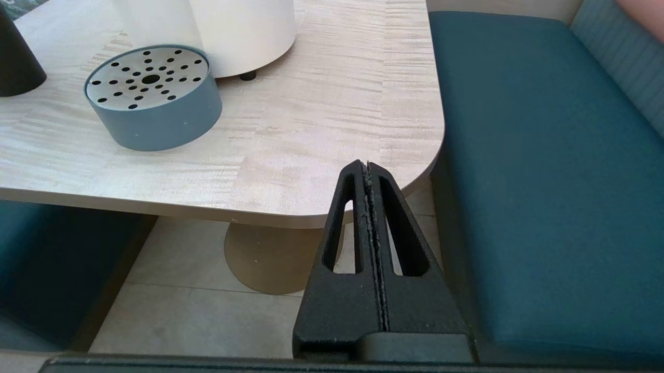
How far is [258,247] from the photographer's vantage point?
3.547 feet

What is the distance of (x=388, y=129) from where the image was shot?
349 mm

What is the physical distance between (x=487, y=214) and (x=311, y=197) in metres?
0.501

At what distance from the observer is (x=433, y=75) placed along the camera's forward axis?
1.350 feet

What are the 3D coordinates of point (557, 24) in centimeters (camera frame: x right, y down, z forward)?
(77.5, -56.1, 115.0)

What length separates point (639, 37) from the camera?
0.899 metres

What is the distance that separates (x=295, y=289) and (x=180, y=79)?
2.583ft

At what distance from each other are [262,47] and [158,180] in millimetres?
198

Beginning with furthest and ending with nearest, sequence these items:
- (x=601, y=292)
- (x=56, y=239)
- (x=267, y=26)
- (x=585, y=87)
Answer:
(x=585, y=87)
(x=56, y=239)
(x=601, y=292)
(x=267, y=26)

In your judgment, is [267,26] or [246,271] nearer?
[267,26]

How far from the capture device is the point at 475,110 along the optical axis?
87.4 centimetres

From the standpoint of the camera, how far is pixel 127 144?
0.332m

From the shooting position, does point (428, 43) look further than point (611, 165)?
No

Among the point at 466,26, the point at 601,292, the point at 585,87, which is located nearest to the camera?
the point at 601,292

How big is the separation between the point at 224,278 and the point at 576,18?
1.484 metres

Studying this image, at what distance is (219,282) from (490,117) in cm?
89.5

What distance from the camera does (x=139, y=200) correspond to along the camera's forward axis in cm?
29.5

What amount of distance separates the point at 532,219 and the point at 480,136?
0.244 metres

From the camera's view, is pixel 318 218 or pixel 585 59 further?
pixel 585 59

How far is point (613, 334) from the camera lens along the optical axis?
1.745ft

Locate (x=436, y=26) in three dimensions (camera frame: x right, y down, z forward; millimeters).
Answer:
(361, -562, 1167)

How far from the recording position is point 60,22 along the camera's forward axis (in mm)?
544

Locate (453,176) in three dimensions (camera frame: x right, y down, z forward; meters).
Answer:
(0.283, -0.025, 0.790)
